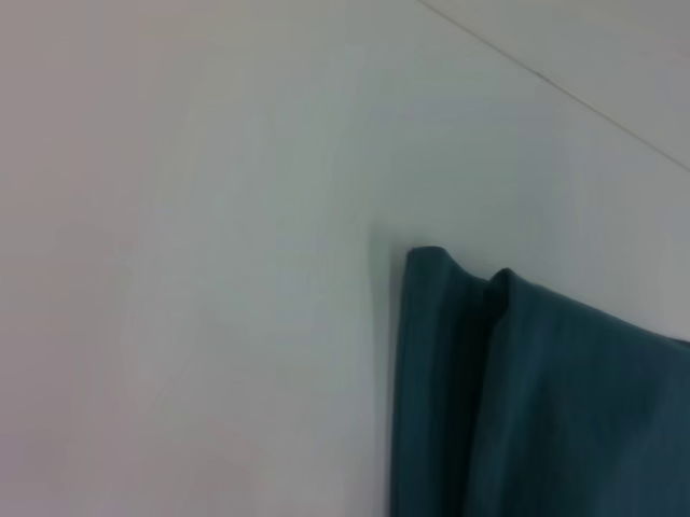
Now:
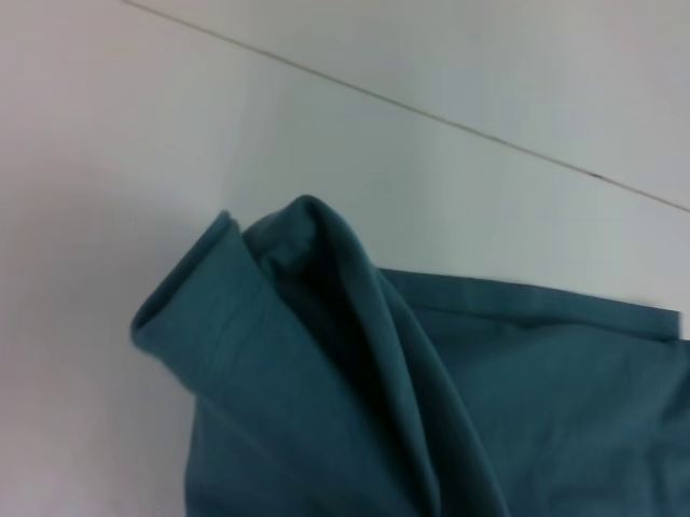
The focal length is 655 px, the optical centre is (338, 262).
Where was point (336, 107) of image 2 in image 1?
[606, 141]
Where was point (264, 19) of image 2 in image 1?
[539, 40]
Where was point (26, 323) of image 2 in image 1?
[294, 299]
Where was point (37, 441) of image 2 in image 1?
[291, 439]
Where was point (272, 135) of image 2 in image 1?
[543, 155]
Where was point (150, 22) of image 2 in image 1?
[434, 19]
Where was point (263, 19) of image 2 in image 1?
[538, 40]
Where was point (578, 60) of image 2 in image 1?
out of view
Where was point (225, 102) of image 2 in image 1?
[500, 112]
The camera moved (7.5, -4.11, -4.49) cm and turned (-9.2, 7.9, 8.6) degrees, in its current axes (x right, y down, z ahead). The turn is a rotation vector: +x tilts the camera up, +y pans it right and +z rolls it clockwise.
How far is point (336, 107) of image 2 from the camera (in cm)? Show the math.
In image 1: (606, 141)
Lens distortion: small
Without the rotation = (606, 141) rotated by (9.2, -7.9, -8.6) degrees = (487, 3)
Shift in x = 487 - 336 = 151 px
Pixels from centre = 487 - 338 = 149 px
Depth = (focal length * move right - pixels from centre * move ahead) / shift = (655 * 7.5 - 149 * (-4.49)) / 151 = (4912.5 - (-669.01)) / 151 = 5581.51 / 151 = 37.0 cm
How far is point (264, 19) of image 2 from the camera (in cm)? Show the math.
In image 1: (539, 40)
Lens distortion: small
Without the rotation = (539, 40) rotated by (9.2, -7.9, -8.6) degrees = (410, -99)
Shift in x = 410 - 264 = 146 px
Pixels from centre = 410 - 338 = 72 px
Depth = (focal length * move right - pixels from centre * move ahead) / shift = (655 * 7.5 - 72 * (-4.49)) / 146 = (4912.5 - (-323.28)) / 146 = 5235.78 / 146 = 35.9 cm
